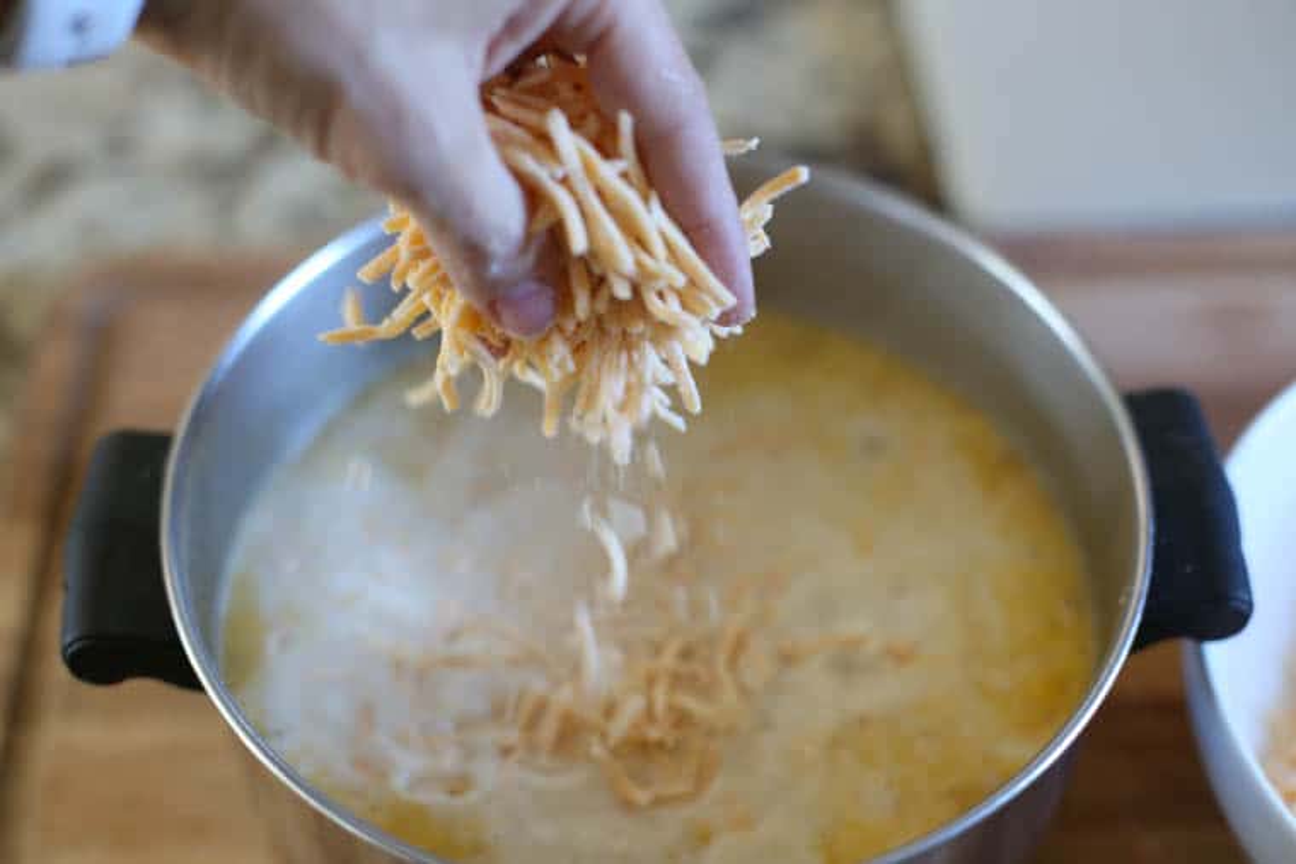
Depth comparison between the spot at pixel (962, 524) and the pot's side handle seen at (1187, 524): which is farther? the spot at pixel (962, 524)
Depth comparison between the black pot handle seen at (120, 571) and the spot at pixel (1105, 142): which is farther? the spot at pixel (1105, 142)
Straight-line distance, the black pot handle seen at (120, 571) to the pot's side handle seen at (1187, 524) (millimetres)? about 279mm
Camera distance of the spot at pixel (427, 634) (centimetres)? about 63.1cm
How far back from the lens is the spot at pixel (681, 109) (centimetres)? about 51.0cm
